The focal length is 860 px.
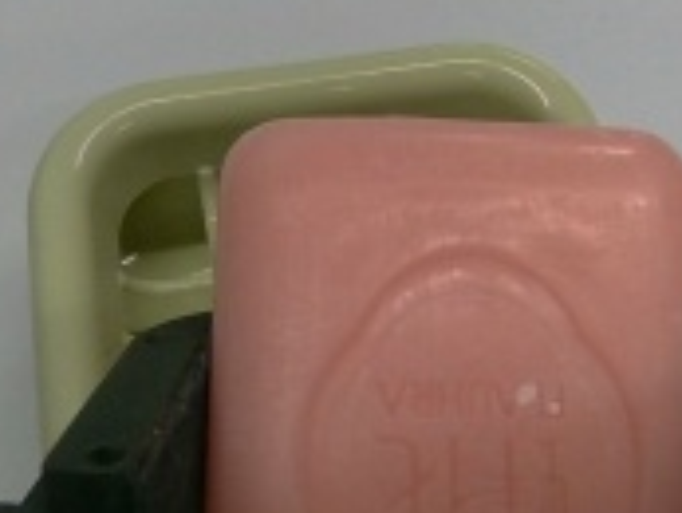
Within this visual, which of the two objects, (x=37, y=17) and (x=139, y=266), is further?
(x=37, y=17)

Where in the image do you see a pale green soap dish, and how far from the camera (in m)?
(120, 187), 0.128 m

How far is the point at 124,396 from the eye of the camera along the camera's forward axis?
0.075 meters

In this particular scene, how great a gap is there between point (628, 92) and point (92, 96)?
0.341 ft

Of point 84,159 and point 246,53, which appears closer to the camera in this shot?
point 84,159

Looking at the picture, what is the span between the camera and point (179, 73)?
0.168m

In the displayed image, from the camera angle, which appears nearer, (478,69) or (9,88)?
(478,69)

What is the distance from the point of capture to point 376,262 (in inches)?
2.98

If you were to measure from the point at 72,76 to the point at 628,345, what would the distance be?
127 millimetres

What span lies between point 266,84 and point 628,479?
81 mm

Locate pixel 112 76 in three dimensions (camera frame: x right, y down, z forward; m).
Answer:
(-0.043, -0.034, 0.167)

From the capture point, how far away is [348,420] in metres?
0.071

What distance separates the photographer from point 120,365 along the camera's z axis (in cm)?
8.1

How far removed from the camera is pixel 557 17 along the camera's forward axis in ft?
0.585

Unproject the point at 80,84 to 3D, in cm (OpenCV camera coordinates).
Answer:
(-4.9, -3.2, 16.6)

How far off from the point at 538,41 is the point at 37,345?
115mm

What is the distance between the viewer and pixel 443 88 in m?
0.133

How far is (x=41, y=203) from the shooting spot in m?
0.120
